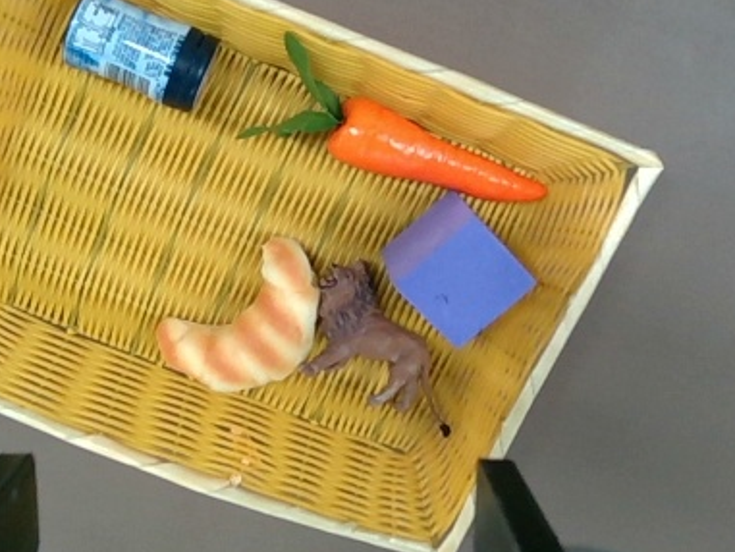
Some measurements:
Relative to the camera, the spot at pixel 662,454 sits at a depth of 0.558 meters.
The distance from the camera to the spot at pixel 714,278 is 0.518 meters.
The camera sees the spot at pixel 53,153 at a depth of 0.458 meters.
Comparing the spot at pixel 504,105 and the spot at pixel 712,300, the more distant object is the spot at pixel 712,300.
The z-distance from the camera to the spot at pixel 49,155 is 0.458 meters.
